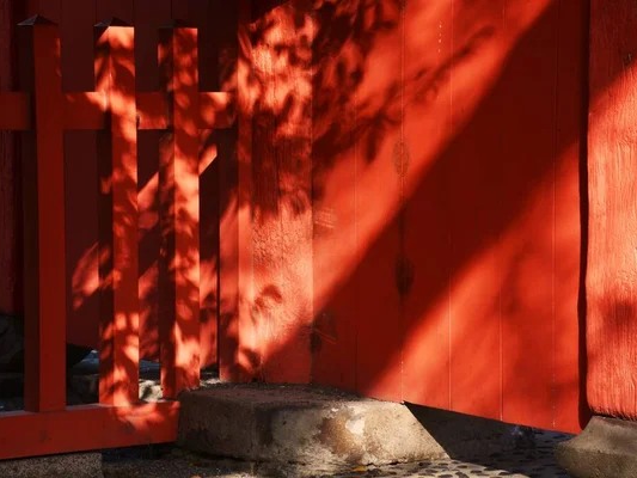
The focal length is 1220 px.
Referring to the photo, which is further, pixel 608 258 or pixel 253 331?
pixel 253 331

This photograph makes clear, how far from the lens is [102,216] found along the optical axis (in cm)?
542

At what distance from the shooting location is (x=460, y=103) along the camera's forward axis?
4852mm

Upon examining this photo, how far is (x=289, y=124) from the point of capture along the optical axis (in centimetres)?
574

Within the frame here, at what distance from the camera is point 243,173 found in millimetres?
5839

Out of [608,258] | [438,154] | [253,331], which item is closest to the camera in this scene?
[608,258]

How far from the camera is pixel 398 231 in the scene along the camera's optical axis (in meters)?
5.22

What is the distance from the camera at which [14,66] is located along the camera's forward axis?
7.61 metres

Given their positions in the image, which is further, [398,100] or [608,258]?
[398,100]

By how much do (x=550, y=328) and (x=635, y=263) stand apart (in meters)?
0.49

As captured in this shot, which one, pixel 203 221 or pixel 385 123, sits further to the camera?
pixel 203 221

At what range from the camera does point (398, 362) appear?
17.2 feet

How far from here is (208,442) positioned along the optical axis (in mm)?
5339

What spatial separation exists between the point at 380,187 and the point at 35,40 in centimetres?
159

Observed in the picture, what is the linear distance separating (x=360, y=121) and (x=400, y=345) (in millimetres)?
1014

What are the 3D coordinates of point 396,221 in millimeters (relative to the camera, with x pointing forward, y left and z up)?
(5235, -334, 75)

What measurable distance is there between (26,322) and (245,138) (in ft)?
4.51

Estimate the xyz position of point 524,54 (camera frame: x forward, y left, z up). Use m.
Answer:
(4.52, -0.76, 0.69)

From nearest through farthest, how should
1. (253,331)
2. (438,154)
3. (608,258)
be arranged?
1. (608,258)
2. (438,154)
3. (253,331)

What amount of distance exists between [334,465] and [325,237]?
1.09 meters

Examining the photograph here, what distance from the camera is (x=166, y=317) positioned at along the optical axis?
18.7ft

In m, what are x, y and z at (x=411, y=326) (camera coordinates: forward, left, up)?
(5.15, -0.39, -0.37)

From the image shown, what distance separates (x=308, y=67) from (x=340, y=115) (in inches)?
12.7
